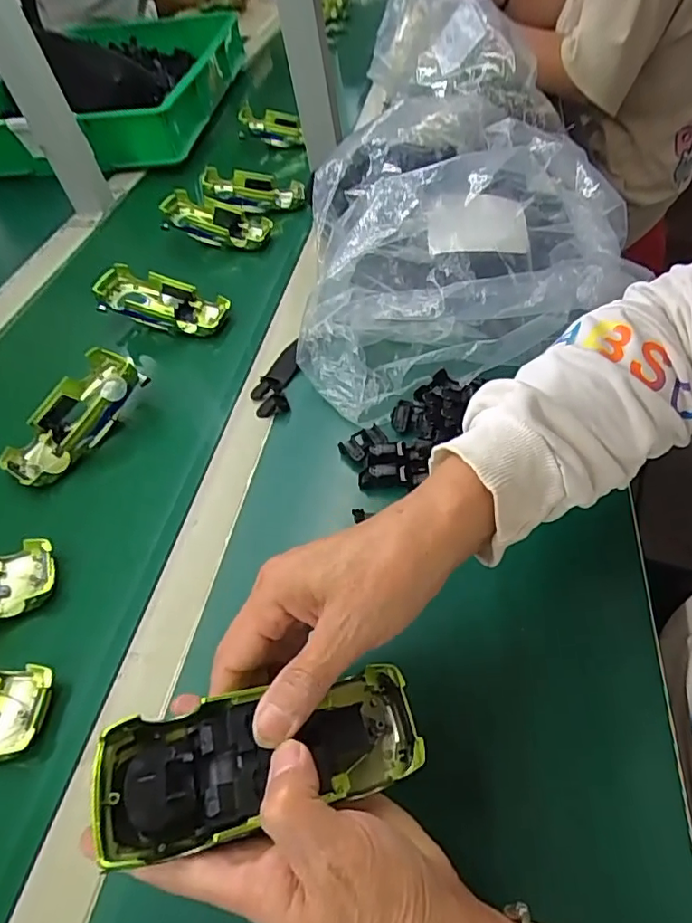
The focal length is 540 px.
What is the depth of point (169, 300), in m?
0.578
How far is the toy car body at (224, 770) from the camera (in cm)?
24.0
